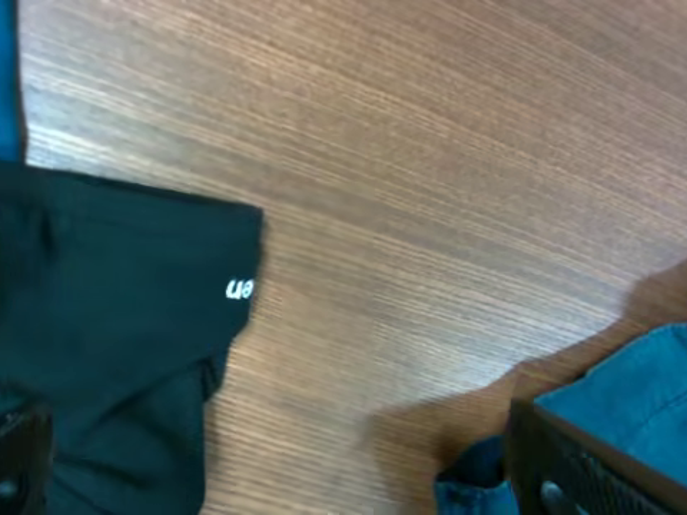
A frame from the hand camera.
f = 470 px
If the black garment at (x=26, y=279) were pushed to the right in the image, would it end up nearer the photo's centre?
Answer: yes
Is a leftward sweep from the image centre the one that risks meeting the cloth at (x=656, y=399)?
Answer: no
